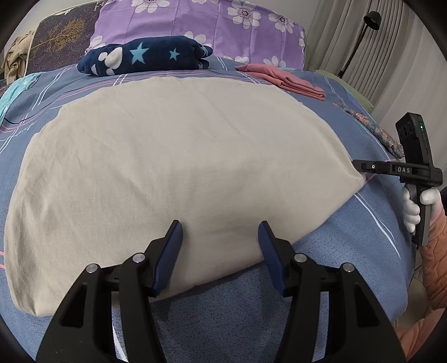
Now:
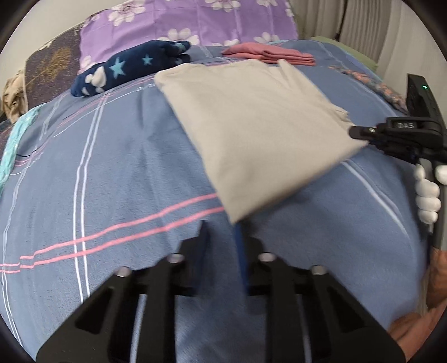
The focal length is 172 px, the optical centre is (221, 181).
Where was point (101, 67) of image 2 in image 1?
[120, 48]
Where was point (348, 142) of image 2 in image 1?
[358, 180]
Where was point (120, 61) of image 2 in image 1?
[143, 47]
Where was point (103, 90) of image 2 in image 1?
[114, 73]
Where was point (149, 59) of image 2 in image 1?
[176, 54]
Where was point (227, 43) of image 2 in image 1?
[238, 58]
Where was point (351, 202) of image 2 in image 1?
[362, 229]
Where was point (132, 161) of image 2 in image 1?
[169, 161]
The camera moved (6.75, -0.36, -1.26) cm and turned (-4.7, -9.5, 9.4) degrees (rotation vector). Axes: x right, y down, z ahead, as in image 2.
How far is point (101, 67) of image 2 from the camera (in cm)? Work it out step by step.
Same point in image 1: (120, 48)
Lens distortion: too large to triangulate
Depth: about 30.3 cm
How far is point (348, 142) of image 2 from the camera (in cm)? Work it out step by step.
Same point in image 1: (358, 180)
Lens distortion: too large to triangulate
Depth: about 16.6 cm
